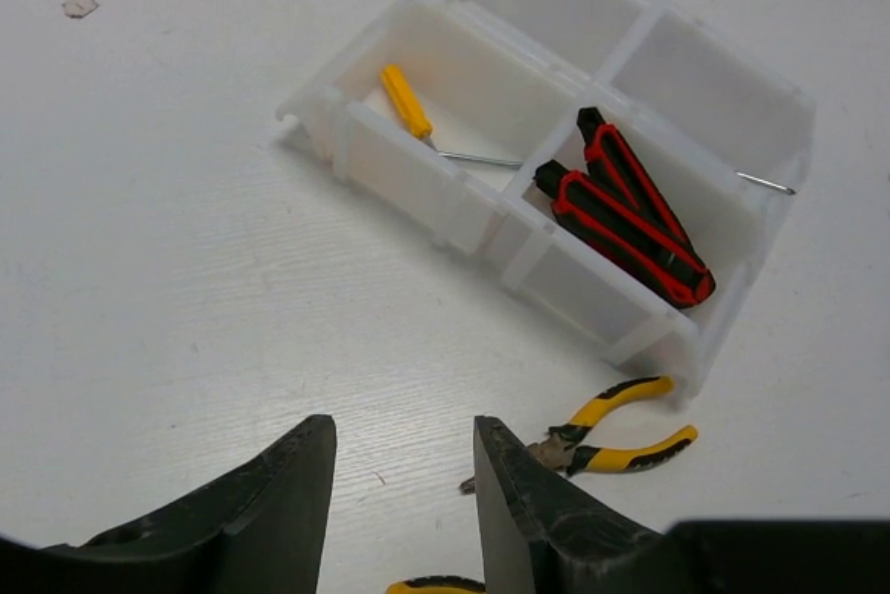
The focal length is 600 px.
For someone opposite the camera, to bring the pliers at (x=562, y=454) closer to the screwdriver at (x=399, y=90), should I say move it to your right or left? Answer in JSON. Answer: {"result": "right"}
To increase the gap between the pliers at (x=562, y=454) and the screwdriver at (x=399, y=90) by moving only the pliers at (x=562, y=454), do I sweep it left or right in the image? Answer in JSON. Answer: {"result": "right"}
